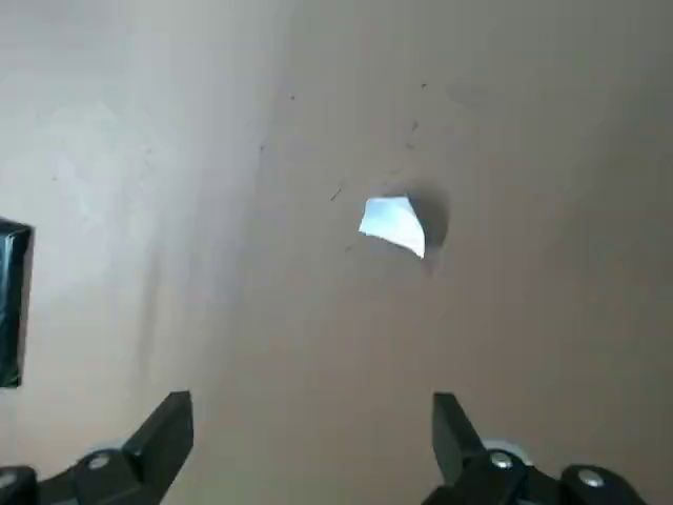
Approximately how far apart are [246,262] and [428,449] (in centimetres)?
30.8

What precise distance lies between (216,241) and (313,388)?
20.1 cm

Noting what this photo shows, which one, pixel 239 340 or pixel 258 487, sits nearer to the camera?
pixel 239 340

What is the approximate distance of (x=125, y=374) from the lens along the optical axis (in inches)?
18.97

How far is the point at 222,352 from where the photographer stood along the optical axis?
18.30 inches

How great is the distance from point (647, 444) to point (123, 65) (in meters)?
0.69

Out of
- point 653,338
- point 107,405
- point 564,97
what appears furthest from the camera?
point 107,405

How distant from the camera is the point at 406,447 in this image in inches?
19.07

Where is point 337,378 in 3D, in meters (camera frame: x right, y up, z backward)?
(-0.001, -0.141, -0.464)

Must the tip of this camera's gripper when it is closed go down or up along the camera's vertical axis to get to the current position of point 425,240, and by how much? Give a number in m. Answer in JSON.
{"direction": "up", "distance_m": 0.069}

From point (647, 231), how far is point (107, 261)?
0.56 m

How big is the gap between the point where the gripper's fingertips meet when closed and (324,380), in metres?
0.32

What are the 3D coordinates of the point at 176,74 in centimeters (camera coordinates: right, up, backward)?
(-15.4, 17.1, -38.4)

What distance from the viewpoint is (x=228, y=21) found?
0.37 meters

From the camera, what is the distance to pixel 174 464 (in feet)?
0.41

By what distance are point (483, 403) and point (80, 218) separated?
0.49m

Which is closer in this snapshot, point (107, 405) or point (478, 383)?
point (478, 383)

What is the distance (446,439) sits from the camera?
11.8 centimetres

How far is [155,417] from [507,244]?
37.1 centimetres

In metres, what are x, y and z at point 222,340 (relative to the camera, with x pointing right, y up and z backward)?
(-0.131, -0.097, -0.460)

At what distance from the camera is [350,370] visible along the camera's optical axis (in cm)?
46.1

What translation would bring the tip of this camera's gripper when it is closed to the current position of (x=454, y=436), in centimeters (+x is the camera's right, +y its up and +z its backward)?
(4.0, 0.6, 4.7)

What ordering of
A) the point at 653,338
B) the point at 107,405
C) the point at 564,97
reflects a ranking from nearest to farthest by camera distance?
the point at 564,97 → the point at 653,338 → the point at 107,405

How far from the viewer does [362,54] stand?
1.210ft

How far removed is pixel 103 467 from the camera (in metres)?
0.09

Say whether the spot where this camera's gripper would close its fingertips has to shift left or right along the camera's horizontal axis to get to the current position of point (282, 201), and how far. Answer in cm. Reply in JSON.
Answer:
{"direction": "left", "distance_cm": 4.8}

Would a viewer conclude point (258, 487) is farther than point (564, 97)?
Yes
